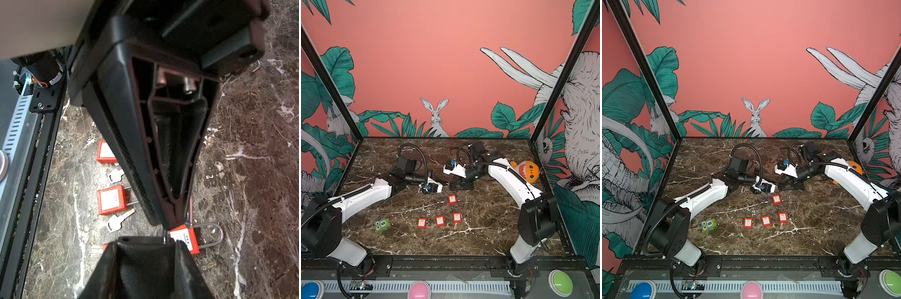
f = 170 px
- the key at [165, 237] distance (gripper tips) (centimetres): 1.5
